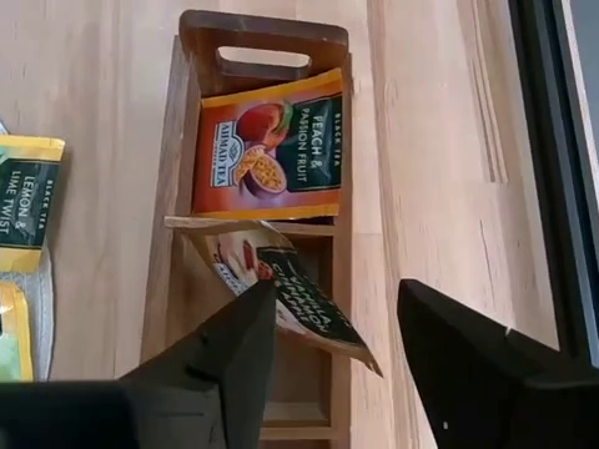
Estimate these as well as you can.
TCP approach distance the wooden tray near (176, 237) - 5 cm
the wooden tray near (176, 237) lateral side relative to the gripper - left
lateral correction for the dark tea packet near (297, 289) - left
